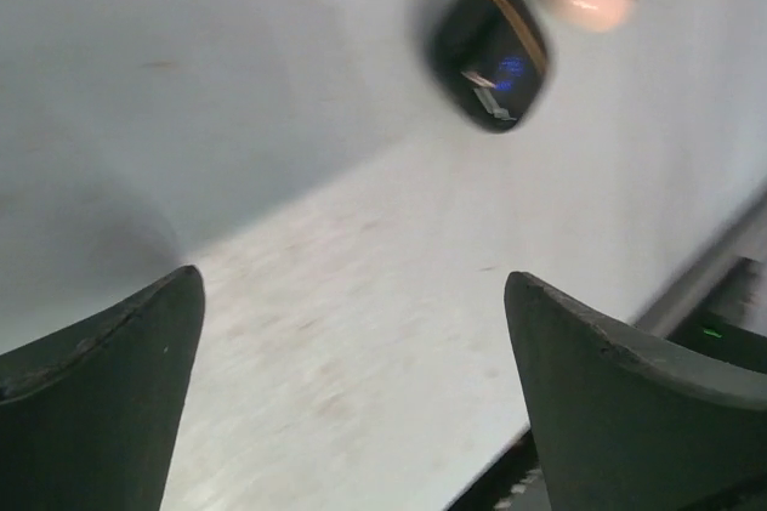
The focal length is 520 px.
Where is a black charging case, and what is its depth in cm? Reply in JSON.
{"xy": [489, 49], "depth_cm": 18.2}
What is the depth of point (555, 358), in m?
0.105
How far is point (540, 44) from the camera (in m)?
0.196
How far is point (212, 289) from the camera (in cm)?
16.4
